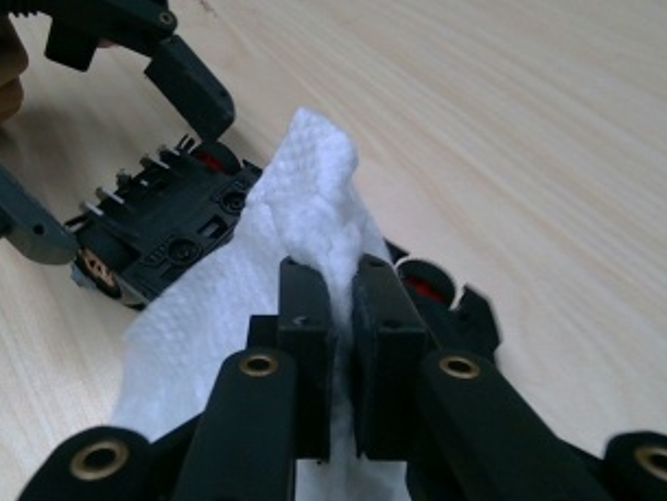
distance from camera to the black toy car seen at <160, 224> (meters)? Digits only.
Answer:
0.161
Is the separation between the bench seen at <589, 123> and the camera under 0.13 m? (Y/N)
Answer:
N
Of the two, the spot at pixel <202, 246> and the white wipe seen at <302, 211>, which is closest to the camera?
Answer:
white wipe seen at <302, 211>
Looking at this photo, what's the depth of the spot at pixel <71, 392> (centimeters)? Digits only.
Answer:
15.6
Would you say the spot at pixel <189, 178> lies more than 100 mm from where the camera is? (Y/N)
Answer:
Y
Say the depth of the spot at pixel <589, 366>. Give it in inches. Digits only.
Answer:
6.7
